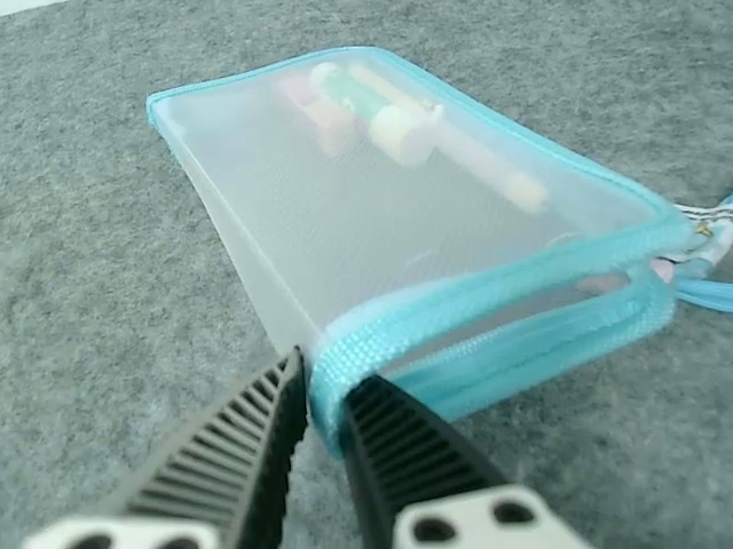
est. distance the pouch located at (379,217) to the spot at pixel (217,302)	0.077 m
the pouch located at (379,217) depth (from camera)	0.185 m
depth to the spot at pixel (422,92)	0.235 m
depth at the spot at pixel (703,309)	0.172 m
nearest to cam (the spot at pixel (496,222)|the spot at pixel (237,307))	the spot at pixel (496,222)
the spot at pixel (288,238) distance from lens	0.179 m
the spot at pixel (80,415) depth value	0.194 m
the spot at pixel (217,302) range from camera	0.211 m
